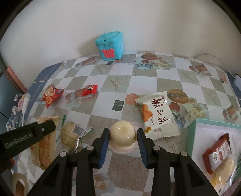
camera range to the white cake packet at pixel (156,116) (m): 0.148
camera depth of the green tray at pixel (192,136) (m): 0.114
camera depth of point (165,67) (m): 0.238
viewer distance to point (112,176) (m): 0.122
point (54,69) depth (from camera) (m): 0.377
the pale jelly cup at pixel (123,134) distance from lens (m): 0.095
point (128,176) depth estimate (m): 0.119
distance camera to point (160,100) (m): 0.159
